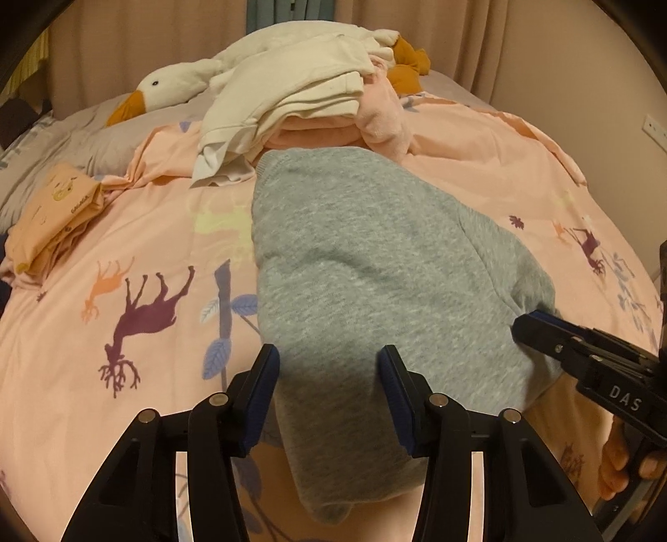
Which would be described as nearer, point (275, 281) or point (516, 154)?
point (275, 281)

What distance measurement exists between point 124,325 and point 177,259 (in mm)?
80

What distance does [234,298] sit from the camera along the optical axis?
0.18 metres

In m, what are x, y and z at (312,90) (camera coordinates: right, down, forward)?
(-0.022, -0.210, 0.217)

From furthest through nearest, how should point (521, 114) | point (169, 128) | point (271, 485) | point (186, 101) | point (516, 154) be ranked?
1. point (521, 114)
2. point (186, 101)
3. point (516, 154)
4. point (169, 128)
5. point (271, 485)

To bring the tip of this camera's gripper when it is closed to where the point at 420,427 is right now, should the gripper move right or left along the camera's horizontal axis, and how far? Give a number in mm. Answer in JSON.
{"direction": "right", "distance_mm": 28}

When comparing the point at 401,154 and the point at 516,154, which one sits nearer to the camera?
the point at 401,154

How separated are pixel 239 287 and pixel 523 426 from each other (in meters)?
0.20

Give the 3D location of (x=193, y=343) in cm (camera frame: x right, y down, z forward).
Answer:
(-10.0, 4.1, 16.2)

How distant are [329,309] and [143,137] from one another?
409 millimetres

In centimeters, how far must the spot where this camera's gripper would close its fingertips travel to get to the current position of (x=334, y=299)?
2.8

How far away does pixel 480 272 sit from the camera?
0.17 metres

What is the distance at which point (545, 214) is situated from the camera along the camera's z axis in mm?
295

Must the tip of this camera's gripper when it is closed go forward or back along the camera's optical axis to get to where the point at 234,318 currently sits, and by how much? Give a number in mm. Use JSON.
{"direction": "forward", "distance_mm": 45}

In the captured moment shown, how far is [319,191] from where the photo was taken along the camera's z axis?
0.515ft

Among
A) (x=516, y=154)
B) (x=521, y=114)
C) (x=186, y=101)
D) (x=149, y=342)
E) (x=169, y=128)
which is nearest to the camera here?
(x=149, y=342)

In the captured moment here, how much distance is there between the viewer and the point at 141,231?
221 millimetres

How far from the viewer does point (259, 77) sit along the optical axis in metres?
0.23

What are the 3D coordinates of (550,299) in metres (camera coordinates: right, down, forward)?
(0.181, 0.011, 0.158)

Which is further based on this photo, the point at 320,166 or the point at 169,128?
the point at 169,128

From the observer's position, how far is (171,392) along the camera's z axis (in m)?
0.14

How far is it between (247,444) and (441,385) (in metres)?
0.10

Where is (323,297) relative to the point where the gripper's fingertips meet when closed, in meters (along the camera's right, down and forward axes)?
(-0.005, -0.029, 0.003)

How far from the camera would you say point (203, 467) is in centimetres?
4.7

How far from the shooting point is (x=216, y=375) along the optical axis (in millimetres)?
150

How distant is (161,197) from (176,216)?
6.5 cm

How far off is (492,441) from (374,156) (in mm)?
195
